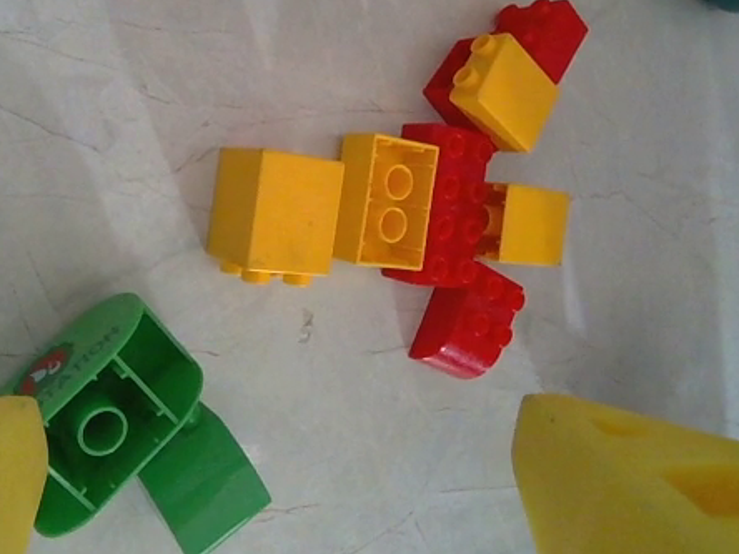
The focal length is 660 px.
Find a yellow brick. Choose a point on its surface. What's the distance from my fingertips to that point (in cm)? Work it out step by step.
Where the fingertips would meet: pixel (279, 430), depth ~ 9.3 cm
Yellow brick: pixel (385, 210), depth ~ 24.1 cm
Forward = object depth - fingertip depth = 24.1 - 9.3 = 14.8 cm
Right of the fingertips ~ 4.0 cm
Down from the fingertips ~ -2.5 cm
Straight-line distance = sqrt(forward**2 + right**2 + down**2) = sqrt(14.8**2 + 4.0**2 + (-2.5)**2) = 15.5 cm
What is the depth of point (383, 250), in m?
0.25
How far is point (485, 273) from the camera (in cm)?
27.0
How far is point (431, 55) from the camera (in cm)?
27.6
